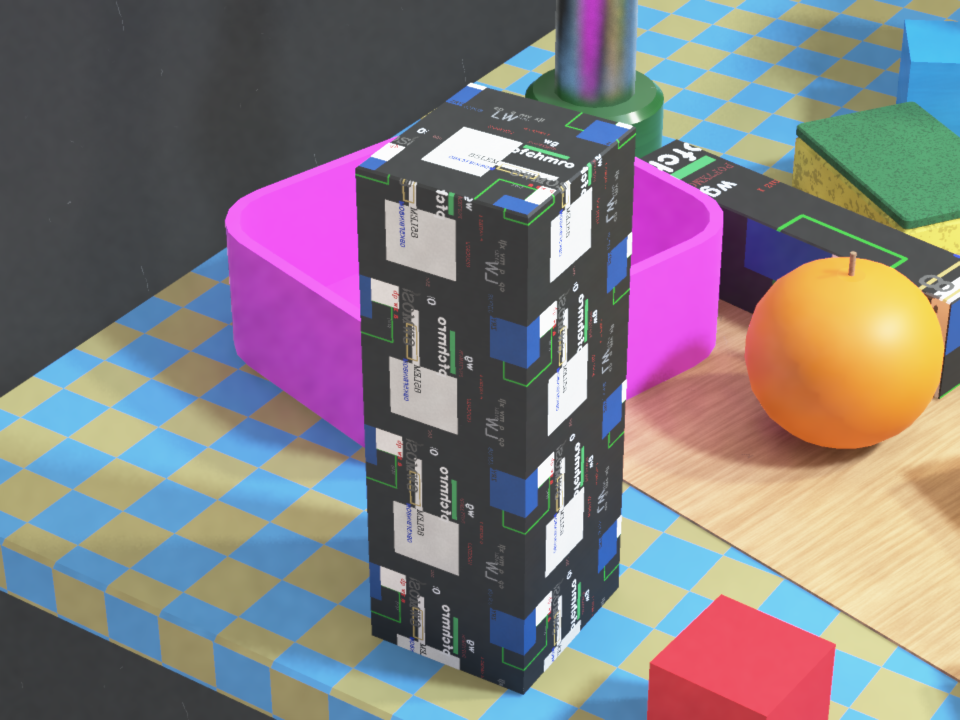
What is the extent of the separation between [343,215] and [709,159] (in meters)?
0.17

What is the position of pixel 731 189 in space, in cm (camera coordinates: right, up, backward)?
(11.5, 7.8, -106.4)

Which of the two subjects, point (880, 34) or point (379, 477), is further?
point (880, 34)

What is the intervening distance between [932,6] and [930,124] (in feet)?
0.75

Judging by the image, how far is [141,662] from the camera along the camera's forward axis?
1.42 metres

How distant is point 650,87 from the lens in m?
1.19

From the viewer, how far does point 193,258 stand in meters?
1.34

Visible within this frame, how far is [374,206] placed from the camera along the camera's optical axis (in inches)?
30.41

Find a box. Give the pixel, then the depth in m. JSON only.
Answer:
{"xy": [495, 378], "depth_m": 0.780}

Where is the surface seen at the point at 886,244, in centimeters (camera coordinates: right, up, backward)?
(17.8, 5.1, -102.2)

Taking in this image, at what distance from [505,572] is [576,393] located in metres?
0.07

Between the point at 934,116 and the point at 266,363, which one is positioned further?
the point at 934,116

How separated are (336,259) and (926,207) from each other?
273 millimetres

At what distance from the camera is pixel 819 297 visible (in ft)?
3.09

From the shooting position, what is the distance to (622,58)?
1159 millimetres

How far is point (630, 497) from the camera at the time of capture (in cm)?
95.1

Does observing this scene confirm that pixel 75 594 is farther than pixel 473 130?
Yes

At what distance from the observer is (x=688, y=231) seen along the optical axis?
1.04 m
